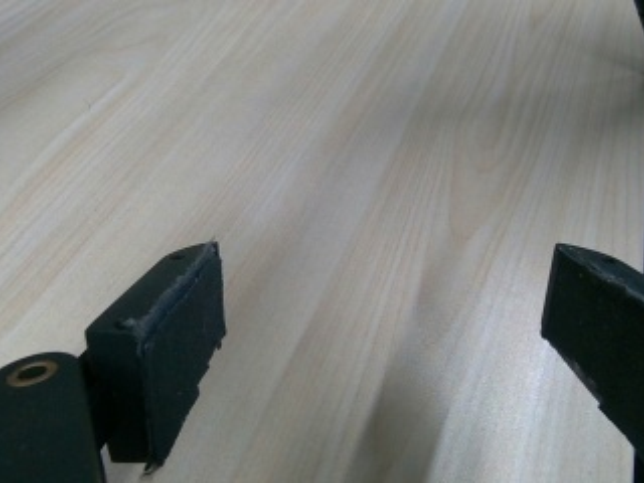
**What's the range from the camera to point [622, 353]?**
72 mm

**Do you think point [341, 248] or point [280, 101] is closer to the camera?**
Point [341, 248]

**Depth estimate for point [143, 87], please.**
195 mm

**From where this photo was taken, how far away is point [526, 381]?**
136 mm

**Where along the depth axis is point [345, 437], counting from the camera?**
127 mm

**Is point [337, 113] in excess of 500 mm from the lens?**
No

